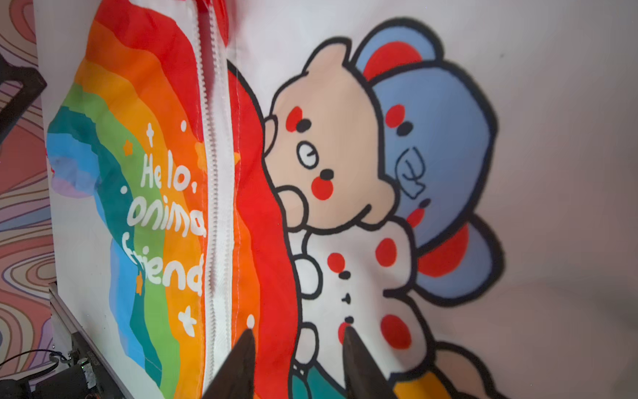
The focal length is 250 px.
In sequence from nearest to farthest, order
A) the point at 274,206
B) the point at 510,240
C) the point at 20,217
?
the point at 510,240, the point at 274,206, the point at 20,217

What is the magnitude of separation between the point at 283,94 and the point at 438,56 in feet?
0.255

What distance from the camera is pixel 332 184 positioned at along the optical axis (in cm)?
12.9

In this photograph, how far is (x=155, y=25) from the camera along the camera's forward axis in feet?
0.626

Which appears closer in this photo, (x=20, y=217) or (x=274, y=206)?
(x=274, y=206)

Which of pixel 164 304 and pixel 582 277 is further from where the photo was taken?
pixel 164 304

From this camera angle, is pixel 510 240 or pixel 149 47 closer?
pixel 510 240

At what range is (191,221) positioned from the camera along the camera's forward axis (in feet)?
0.629

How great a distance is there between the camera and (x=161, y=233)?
0.700 feet

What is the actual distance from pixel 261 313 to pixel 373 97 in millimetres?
140

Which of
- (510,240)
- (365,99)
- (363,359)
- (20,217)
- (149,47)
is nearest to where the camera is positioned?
(363,359)

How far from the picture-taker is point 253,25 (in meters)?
0.147

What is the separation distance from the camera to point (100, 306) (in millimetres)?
352

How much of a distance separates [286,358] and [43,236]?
70.8 cm

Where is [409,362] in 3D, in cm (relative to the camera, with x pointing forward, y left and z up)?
(12.0, -4.3, -7.3)

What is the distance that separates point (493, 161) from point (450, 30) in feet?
0.163

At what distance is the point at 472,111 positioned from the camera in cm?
9.6

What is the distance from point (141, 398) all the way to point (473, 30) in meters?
0.449

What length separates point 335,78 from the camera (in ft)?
0.403

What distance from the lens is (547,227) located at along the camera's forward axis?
90 mm

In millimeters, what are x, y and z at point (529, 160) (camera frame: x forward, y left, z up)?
(90, -73, 13)

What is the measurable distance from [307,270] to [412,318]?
58 mm

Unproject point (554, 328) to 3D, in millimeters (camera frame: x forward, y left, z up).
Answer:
(93, -84, -43)
